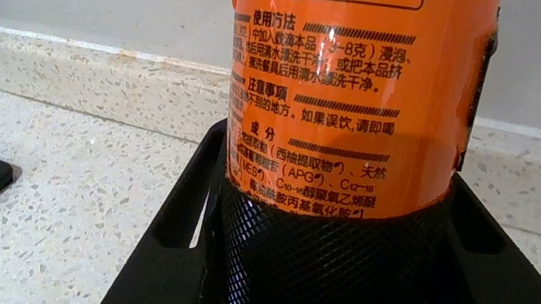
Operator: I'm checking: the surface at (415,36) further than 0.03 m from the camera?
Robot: Yes
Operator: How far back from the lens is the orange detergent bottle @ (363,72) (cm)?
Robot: 7
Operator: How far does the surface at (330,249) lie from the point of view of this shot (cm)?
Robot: 8
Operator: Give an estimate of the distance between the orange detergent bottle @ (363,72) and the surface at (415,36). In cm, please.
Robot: 1
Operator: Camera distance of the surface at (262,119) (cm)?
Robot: 8
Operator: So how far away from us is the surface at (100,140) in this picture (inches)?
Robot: 9
